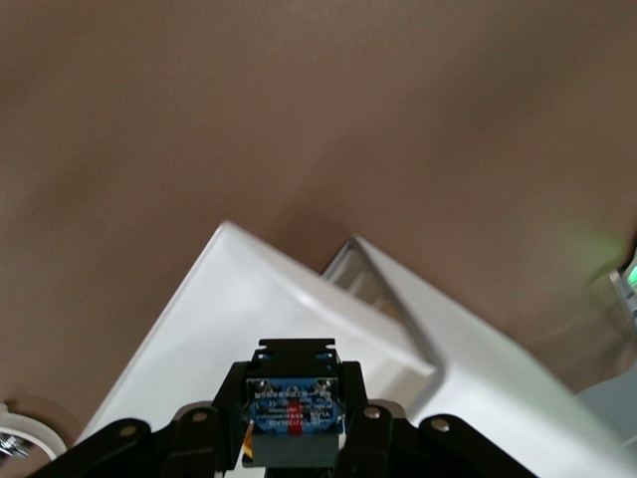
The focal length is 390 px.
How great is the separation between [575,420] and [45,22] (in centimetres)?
61.5

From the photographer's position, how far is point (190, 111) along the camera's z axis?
42.4 centimetres

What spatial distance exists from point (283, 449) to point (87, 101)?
1.382 ft

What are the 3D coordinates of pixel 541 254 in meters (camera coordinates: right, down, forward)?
(0.329, 0.021, 0.569)

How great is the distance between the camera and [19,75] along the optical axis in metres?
0.39

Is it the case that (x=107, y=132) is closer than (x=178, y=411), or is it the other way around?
(x=178, y=411)

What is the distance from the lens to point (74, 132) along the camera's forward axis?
0.41 m

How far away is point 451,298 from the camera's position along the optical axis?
570 millimetres

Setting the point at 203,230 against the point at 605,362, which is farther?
the point at 605,362

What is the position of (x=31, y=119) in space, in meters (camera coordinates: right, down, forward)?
(-0.307, -0.128, 0.404)

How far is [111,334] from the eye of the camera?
506 mm

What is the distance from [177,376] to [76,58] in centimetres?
33.9

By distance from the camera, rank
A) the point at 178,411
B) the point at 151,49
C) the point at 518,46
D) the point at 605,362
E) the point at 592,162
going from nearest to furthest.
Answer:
the point at 178,411
the point at 151,49
the point at 518,46
the point at 592,162
the point at 605,362

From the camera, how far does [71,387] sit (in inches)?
20.65

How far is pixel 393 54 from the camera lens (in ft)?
1.43

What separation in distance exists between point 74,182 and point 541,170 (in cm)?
58.5

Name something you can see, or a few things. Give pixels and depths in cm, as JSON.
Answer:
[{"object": "drawer", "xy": [249, 320], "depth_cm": 27.1}]

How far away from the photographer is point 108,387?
1.752 feet
